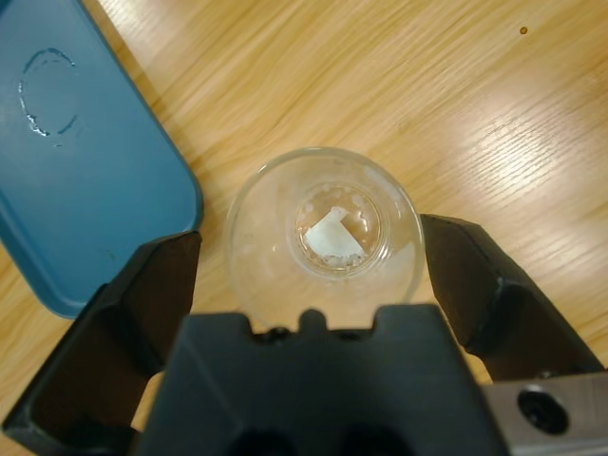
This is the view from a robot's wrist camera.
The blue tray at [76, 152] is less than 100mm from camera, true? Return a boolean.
False
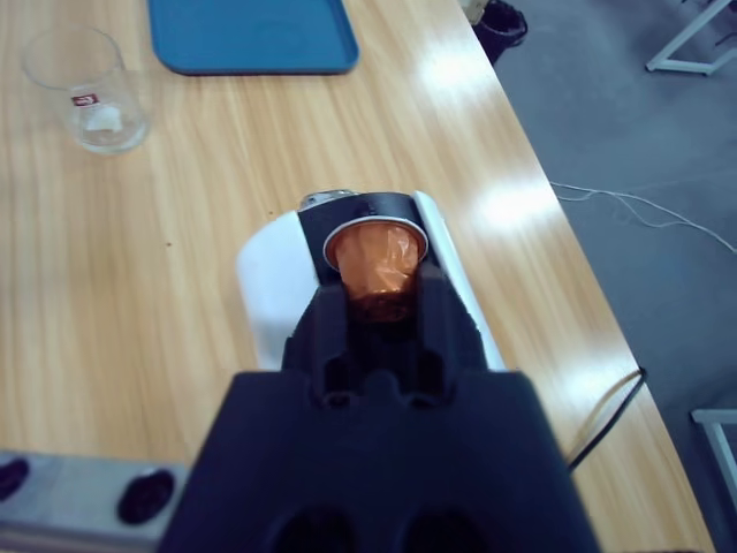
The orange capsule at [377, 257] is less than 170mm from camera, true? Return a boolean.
True
